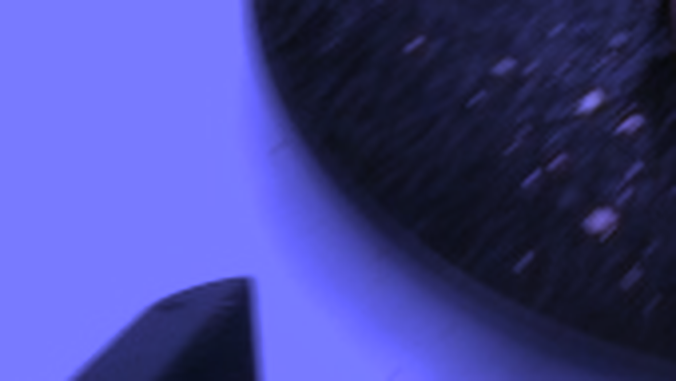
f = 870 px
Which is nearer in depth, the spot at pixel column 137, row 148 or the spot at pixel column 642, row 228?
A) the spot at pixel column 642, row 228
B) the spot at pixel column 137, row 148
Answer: A)
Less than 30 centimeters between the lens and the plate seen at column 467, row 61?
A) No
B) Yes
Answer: B)
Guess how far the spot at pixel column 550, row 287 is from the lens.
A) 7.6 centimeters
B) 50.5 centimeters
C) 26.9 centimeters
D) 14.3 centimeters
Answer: D)
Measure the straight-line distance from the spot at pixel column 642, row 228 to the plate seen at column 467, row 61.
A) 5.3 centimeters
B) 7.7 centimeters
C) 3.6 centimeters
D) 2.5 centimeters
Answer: A)
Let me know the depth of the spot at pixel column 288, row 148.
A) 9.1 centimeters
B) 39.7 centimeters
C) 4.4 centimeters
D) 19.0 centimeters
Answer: D)
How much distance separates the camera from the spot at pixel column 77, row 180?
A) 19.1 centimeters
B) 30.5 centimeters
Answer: A)
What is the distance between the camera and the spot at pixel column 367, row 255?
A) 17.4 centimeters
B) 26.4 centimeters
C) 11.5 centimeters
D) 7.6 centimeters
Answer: A)
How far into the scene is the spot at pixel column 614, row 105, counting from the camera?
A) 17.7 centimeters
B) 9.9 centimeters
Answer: A)
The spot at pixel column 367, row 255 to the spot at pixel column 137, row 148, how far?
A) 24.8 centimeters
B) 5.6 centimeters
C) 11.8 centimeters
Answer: B)
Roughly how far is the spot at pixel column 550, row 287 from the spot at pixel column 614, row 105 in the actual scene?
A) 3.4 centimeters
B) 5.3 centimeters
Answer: B)
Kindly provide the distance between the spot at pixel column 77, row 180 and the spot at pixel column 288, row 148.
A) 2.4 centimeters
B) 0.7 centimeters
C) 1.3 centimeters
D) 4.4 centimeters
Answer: D)
